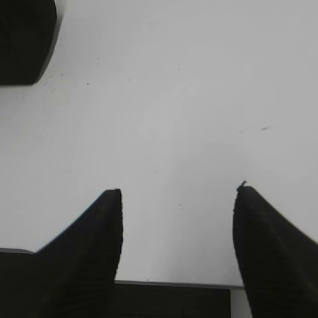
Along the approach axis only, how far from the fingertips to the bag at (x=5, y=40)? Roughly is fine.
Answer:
~0.30 meters
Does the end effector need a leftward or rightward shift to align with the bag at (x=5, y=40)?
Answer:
Left
